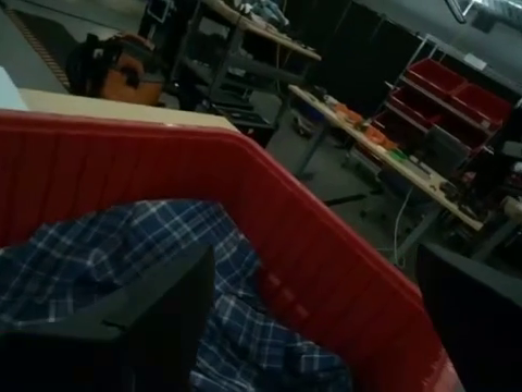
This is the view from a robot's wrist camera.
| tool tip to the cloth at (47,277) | 41.6 centimeters. |
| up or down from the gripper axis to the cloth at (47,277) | Down. |
